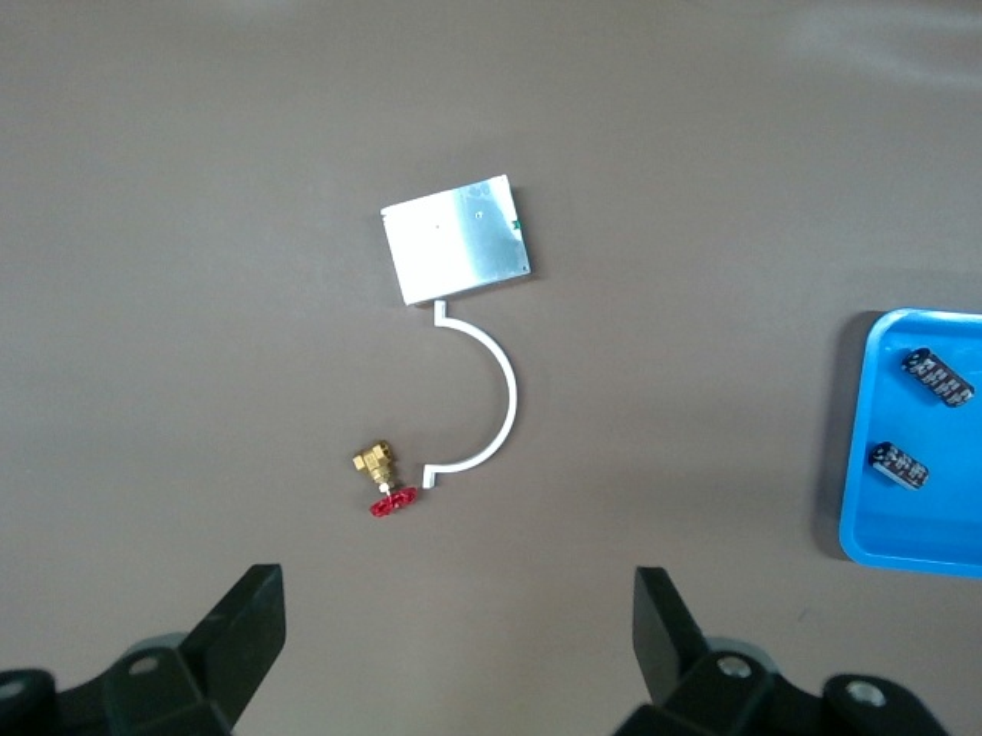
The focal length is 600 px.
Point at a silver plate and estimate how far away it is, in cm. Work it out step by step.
Position in the image: (454, 241)
Opposite edges: (394, 257), (520, 223)
Span in the image = √((520 − 394)² + (257 − 223)²) = 131 px
True span ≈ 13.0 cm
Distance = focal length × true span ÷ span in the image = 600 × 13.0 ÷ 131 = 59.5 cm
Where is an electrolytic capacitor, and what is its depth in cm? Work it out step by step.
Position in the image: (887, 459)
Opposite edges: (874, 449), (924, 482)
Span in the image = √((924 − 874)² + (482 − 449)²) = 60 px
True span ≈ 5.9 cm
Distance = focal length × true span ÷ span in the image = 600 × 5.9 ÷ 60 = 59.0 cm
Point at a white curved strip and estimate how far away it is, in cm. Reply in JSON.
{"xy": [441, 321], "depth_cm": 61.6}
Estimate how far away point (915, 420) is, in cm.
60.8
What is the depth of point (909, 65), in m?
0.582
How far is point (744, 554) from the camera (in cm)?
63.7
